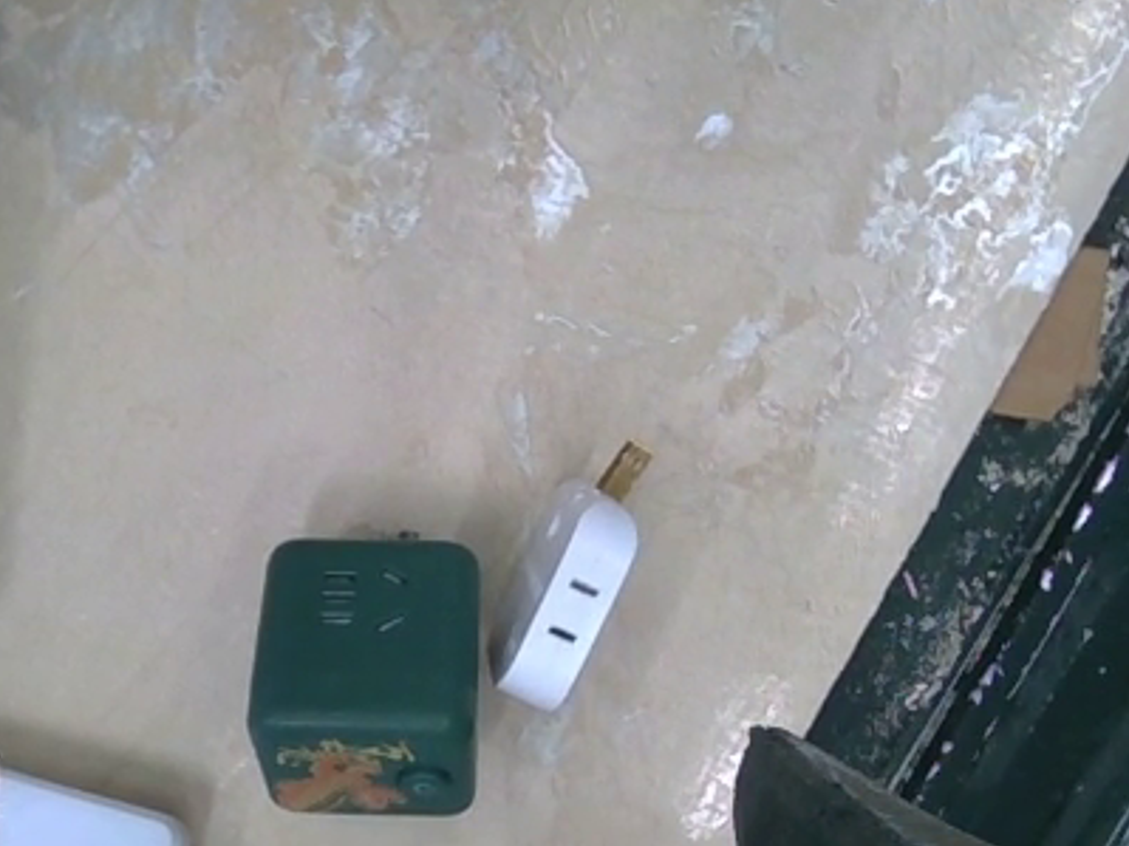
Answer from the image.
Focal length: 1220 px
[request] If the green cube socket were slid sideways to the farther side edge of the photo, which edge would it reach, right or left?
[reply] Right.
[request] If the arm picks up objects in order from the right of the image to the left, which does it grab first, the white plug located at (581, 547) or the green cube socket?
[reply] The white plug.
